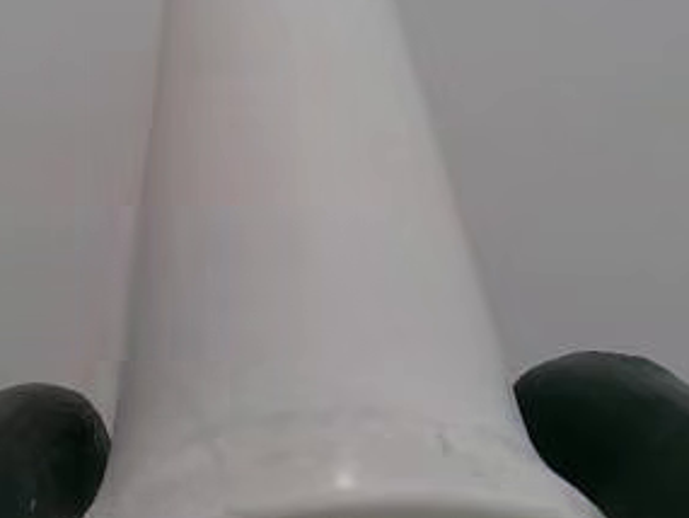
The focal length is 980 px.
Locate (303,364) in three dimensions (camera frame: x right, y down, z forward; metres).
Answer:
(-0.003, 0.008, 0.070)

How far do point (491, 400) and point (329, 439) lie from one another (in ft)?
0.06

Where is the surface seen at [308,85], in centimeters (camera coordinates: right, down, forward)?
(-0.4, -1.6, 8.9)

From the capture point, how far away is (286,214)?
0.258 feet

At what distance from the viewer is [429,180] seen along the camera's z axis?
0.293 feet

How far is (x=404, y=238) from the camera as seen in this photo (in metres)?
0.08

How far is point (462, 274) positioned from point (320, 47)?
27 mm

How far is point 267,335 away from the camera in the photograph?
0.234 feet

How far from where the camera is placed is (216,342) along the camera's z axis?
7.2 cm

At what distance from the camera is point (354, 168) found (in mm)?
84

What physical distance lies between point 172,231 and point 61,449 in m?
0.02

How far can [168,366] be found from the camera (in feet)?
0.24

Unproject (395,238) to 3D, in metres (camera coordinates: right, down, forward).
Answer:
(0.004, -0.002, 0.080)

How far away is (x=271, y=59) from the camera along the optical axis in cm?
9.2

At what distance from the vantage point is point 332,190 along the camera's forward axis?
81 millimetres

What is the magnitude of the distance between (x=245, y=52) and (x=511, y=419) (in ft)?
0.14
